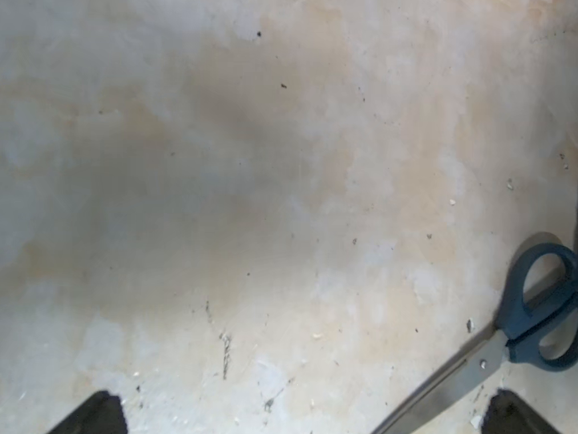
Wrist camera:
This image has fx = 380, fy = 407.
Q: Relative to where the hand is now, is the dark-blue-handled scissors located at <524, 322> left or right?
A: right
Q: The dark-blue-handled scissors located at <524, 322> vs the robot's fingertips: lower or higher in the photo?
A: higher
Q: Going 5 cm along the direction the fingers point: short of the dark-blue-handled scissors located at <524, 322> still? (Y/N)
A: Y
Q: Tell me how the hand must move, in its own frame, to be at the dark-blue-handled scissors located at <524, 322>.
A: right by 11.4 cm, down by 6.3 cm, forward by 9.2 cm
